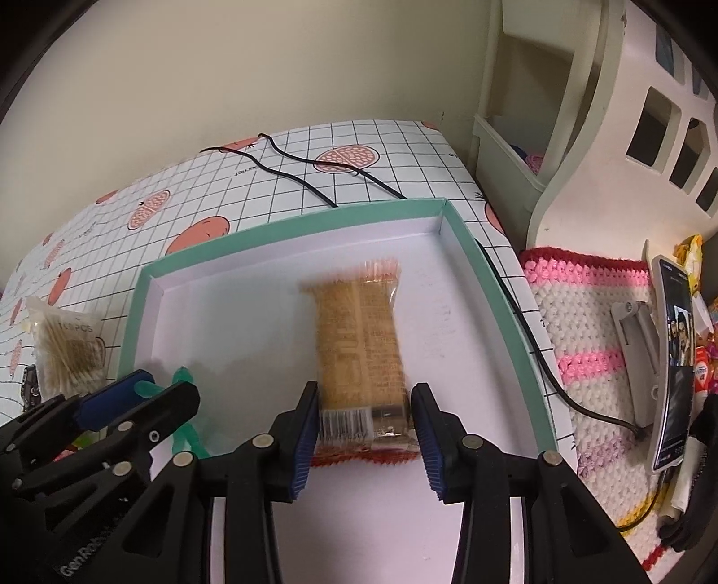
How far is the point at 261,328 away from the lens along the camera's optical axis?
0.523 ft

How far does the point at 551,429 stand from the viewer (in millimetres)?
98

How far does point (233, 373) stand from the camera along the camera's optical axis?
146 millimetres

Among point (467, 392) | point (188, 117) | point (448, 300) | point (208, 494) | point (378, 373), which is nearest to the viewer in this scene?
point (208, 494)

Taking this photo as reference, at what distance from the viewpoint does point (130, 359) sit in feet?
0.431

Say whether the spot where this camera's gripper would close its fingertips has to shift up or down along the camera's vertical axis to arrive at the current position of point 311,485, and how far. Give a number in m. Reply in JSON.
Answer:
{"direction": "down", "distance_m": 0.047}

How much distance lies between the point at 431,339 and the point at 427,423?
7.0cm

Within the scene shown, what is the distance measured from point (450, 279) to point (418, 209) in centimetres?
5.1

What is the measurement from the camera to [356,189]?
22.9cm

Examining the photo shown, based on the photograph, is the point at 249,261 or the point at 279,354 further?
the point at 249,261

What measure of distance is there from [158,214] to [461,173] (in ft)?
1.114

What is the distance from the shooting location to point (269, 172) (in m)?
0.254

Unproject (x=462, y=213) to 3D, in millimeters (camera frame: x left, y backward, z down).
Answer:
(-83, -210, -87)

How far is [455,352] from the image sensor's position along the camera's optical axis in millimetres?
148

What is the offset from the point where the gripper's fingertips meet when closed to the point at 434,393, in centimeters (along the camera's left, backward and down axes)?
(-3.6, -0.9, 0.3)

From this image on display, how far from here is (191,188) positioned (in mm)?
258

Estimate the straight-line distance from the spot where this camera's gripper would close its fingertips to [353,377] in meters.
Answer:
0.017

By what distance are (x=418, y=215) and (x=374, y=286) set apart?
0.071m

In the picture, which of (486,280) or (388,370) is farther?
(486,280)

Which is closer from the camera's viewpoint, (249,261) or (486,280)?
(486,280)

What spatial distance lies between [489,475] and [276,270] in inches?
6.62

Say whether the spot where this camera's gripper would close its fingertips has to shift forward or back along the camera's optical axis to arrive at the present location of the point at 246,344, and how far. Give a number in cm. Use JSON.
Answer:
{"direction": "forward", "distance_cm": 2.5}

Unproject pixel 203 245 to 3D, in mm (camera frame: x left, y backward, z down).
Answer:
(110, -163, -49)

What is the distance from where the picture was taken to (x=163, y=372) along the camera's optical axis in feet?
0.481

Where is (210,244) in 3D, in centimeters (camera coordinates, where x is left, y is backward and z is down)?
(10.5, -16.4, -5.0)

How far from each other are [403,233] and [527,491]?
0.547ft

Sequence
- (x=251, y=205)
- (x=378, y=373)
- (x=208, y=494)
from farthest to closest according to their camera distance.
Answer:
(x=251, y=205) → (x=378, y=373) → (x=208, y=494)
